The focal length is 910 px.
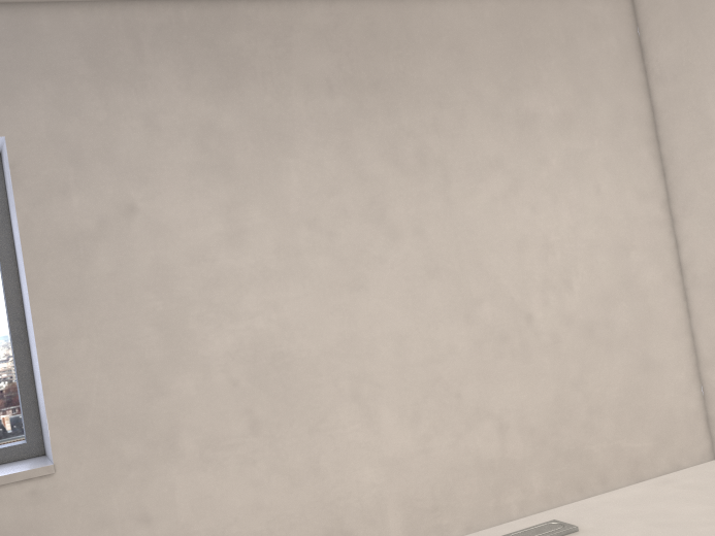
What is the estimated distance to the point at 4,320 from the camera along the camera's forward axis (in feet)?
14.0

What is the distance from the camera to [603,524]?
2.29m

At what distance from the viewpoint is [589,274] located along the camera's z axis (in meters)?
5.10

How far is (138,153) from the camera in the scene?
13.6 ft

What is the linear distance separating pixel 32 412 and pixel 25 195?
1027mm

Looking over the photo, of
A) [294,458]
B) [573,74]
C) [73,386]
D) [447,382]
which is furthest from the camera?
[573,74]

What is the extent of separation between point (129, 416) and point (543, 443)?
7.15 ft

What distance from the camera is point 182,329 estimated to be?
416 cm

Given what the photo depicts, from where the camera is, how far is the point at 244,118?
4361mm

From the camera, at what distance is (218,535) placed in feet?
13.6

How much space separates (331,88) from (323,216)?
0.66m

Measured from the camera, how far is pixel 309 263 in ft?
14.5

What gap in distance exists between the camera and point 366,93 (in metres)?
4.63

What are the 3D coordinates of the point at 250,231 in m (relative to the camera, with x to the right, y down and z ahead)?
(-0.51, -0.17, 4.33)

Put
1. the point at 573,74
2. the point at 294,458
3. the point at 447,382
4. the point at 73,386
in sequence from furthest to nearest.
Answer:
the point at 573,74
the point at 447,382
the point at 294,458
the point at 73,386

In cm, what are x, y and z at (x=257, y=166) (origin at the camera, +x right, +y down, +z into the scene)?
(-48, -49, 437)

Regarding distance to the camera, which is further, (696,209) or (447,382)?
(696,209)

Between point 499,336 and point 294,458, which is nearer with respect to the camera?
point 294,458

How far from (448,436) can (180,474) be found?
54.1 inches

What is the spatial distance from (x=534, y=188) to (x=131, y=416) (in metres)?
2.45

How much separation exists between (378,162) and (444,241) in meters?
0.54

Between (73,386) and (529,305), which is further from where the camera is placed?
(529,305)

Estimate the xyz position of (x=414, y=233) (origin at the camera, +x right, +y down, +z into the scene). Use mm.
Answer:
(290, -177, 4679)
